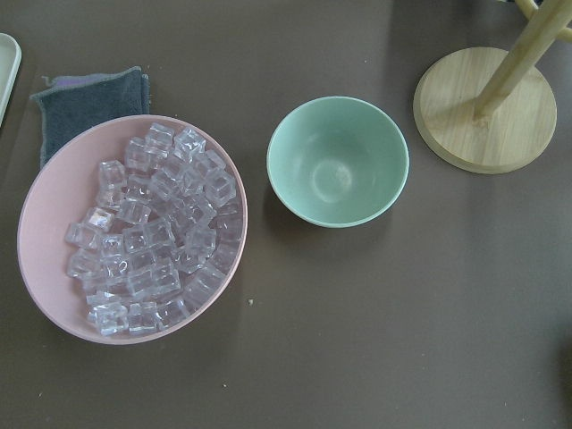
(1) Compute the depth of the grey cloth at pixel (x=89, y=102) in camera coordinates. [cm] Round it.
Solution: About 48 centimeters
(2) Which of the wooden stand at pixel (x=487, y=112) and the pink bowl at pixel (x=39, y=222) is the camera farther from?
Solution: The wooden stand
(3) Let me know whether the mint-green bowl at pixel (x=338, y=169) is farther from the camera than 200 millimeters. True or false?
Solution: True
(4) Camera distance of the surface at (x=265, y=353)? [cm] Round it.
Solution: About 40 centimeters
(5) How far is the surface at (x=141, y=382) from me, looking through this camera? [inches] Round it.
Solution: About 16 inches
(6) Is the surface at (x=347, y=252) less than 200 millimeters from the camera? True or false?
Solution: False
